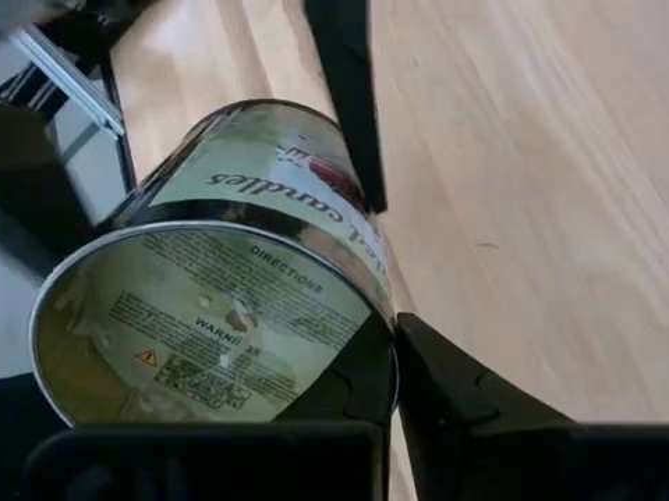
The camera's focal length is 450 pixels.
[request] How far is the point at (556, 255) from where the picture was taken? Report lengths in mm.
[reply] 235 millimetres
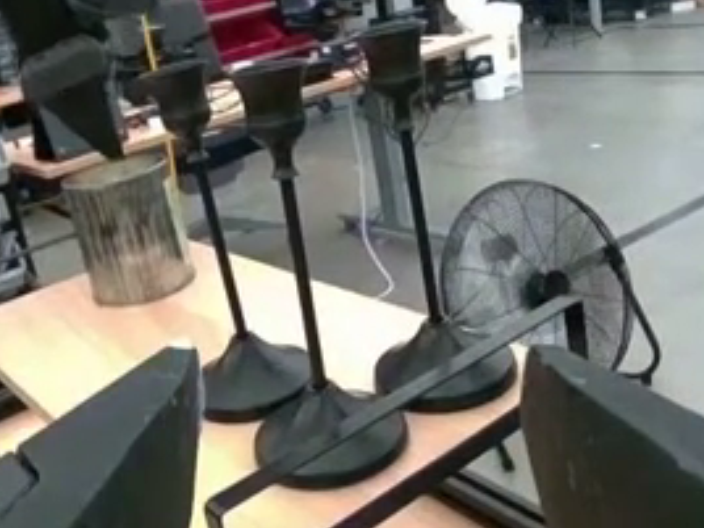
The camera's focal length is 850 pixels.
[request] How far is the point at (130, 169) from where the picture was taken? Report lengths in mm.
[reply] 578 millimetres
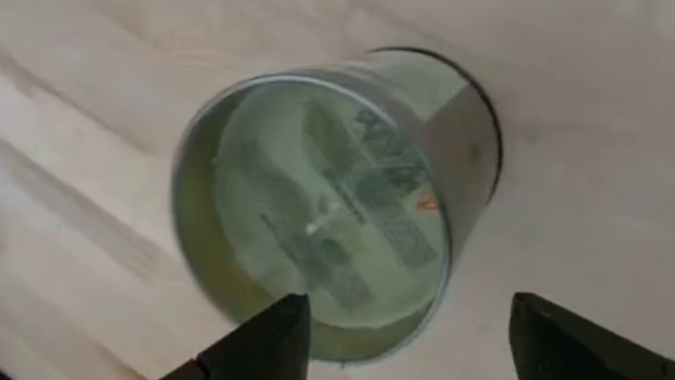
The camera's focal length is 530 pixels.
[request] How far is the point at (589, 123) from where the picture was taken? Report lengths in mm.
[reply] 176 millimetres
